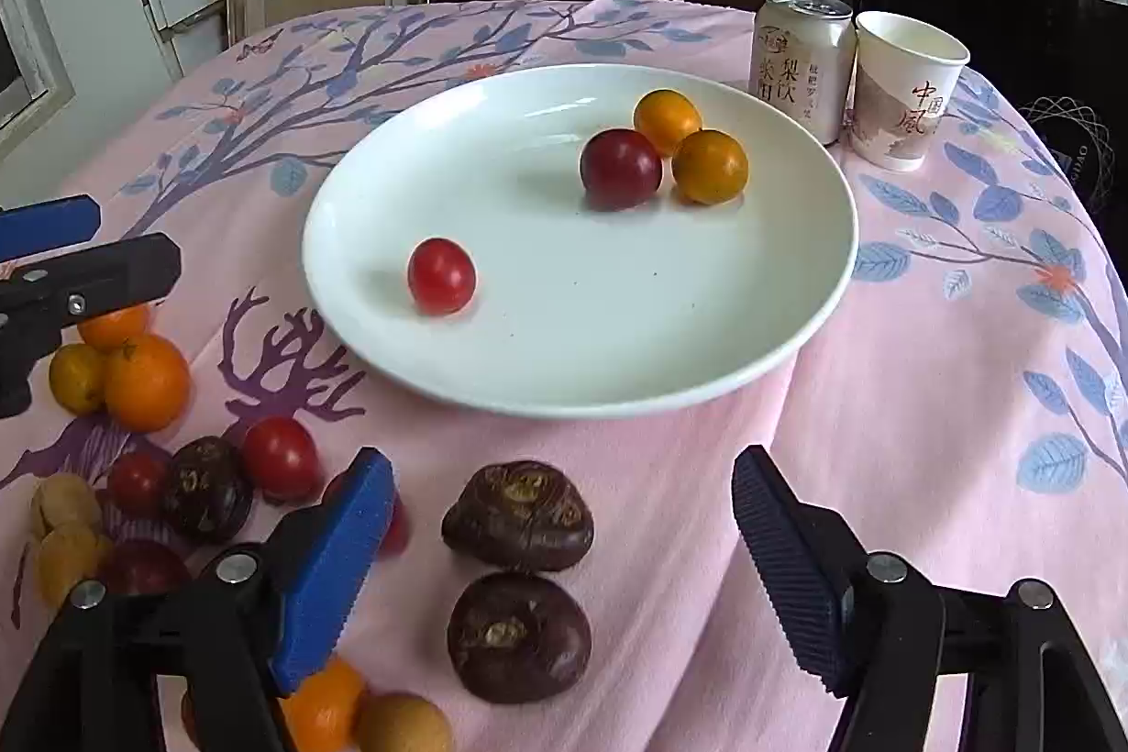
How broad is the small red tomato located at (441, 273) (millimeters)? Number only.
28

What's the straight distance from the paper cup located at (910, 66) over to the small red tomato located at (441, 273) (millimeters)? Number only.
262

